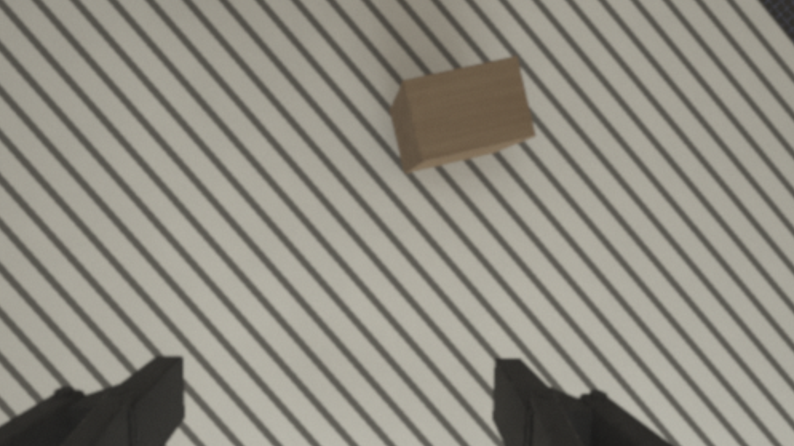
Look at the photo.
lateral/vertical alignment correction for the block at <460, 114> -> 5.9 cm to the right / 10.3 cm up
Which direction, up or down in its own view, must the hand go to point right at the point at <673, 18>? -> Up
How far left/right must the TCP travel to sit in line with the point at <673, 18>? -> 22.8 cm to the right
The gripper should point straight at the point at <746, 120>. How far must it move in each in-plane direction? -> 28.2 cm to the right / 10.7 cm up
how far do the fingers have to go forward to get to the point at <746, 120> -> 17.9 cm
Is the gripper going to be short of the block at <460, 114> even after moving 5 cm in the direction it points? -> Yes
